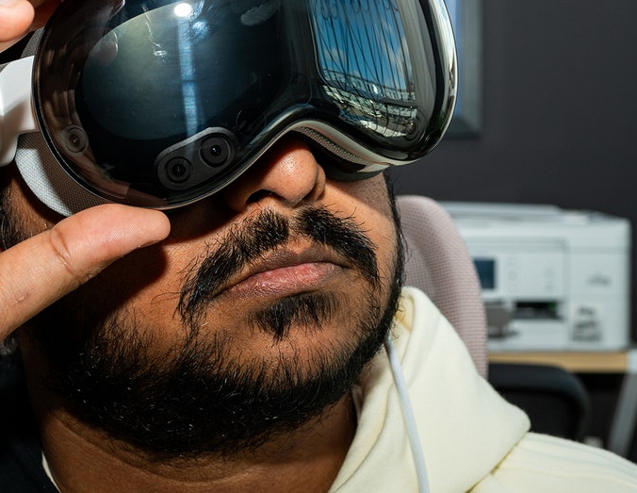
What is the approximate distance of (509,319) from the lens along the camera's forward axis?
8.48 ft

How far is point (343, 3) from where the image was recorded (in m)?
0.93

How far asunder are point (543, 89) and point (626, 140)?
0.28 m

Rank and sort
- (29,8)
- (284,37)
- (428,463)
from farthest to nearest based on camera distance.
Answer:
(428,463) → (284,37) → (29,8)

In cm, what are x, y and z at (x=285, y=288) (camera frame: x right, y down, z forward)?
(-3, 4, 95)

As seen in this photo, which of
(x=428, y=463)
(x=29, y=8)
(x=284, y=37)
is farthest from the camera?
(x=428, y=463)

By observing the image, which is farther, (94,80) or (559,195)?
(559,195)

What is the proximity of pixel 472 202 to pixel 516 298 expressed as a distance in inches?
26.0

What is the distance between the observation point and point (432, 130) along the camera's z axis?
1.02 metres

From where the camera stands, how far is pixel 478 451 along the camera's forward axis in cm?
109

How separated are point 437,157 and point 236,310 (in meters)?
2.30

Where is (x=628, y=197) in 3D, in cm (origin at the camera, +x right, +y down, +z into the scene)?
(89, -14, 321)

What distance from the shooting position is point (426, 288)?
146 centimetres

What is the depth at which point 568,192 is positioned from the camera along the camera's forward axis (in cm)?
322

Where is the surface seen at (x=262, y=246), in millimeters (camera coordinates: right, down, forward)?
(-48, 0, 943)

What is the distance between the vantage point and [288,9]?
35.3 inches

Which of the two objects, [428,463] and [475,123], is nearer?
[428,463]

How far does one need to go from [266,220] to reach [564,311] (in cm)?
181

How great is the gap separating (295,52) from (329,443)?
423 mm

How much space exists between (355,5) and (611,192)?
241 cm

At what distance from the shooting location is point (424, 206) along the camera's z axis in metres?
1.52

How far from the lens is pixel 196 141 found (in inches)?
34.4

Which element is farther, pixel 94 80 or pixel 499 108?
pixel 499 108
